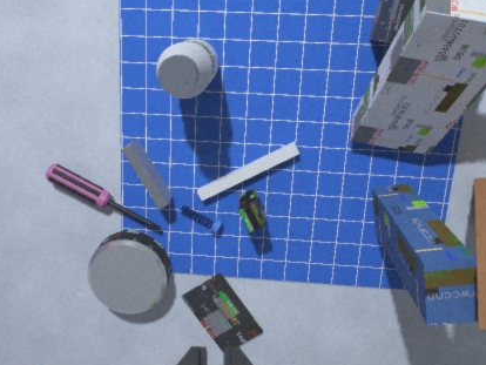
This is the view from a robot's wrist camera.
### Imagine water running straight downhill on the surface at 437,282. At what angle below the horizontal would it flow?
0°

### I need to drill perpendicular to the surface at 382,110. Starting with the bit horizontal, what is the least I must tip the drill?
42°

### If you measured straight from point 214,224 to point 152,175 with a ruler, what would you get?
0.08 m

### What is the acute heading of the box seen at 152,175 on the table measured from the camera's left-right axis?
61°

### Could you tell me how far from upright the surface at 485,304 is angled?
71°

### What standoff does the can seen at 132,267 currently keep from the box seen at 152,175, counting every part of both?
0.04 m

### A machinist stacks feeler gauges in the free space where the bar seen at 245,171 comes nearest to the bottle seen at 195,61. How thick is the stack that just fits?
0.09 m

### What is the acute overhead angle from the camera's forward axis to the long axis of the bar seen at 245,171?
58°

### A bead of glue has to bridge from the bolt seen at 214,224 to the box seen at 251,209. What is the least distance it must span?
0.03 m

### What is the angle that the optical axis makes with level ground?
73°

